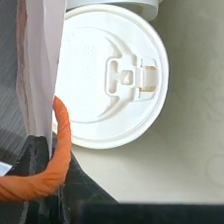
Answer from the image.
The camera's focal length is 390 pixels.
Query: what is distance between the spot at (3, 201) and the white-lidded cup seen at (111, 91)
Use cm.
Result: 16.0 cm
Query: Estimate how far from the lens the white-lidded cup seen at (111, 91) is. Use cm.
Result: 23.7 cm
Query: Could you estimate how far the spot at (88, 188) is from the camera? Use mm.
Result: 94 mm
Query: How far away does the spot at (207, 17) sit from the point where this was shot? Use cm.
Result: 25.9 cm
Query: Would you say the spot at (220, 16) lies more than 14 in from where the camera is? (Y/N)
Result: N
